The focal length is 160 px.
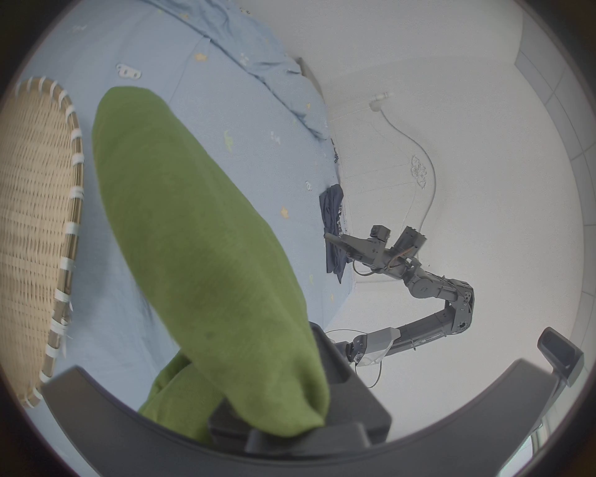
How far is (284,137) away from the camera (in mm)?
500

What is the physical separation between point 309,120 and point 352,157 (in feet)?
1.72

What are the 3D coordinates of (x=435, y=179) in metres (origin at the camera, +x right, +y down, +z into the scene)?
(0.869, -0.375, 0.790)

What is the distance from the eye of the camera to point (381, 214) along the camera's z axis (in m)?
0.97

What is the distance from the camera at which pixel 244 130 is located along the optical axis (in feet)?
1.08

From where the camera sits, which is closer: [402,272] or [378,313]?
[402,272]

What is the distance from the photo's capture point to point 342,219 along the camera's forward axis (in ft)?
3.39

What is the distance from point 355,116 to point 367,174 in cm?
51.5

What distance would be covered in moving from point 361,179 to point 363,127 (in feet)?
1.40

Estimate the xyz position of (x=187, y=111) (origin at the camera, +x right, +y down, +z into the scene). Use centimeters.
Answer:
(-19.3, -22.4, 20.2)

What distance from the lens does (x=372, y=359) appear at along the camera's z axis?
0.39 m

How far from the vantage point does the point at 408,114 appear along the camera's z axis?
2.740ft

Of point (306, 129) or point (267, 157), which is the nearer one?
point (267, 157)

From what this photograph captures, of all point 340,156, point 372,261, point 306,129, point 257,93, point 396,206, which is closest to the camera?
point 372,261

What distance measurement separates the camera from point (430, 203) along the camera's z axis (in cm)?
81.5

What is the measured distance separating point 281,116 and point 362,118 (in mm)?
903

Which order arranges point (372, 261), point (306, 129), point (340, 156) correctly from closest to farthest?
point (372, 261) < point (306, 129) < point (340, 156)

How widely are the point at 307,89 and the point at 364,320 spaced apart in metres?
1.41

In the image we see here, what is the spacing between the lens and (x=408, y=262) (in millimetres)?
347

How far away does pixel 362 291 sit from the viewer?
3.337ft

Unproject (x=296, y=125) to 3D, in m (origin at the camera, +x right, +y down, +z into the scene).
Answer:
(-0.004, -0.480, 0.602)

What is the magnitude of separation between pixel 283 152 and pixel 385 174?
806 millimetres

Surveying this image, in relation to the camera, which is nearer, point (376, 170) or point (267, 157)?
point (267, 157)
